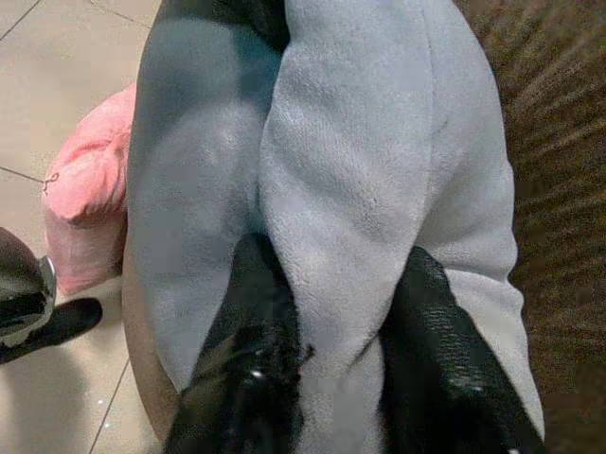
[request] What's the distance between the surface at 44,392 and the surface at 469,220 in centimetres?
[reply] 74.3 centimetres
[request] What's the distance between the surface at 434,72 and the surface at 38,161 in centimetres?
[reply] 89.7 centimetres
[request] What's the distance between the surface at 439,113 and the surface at 322,129 in centimetres?
[reply] 2.8 centimetres
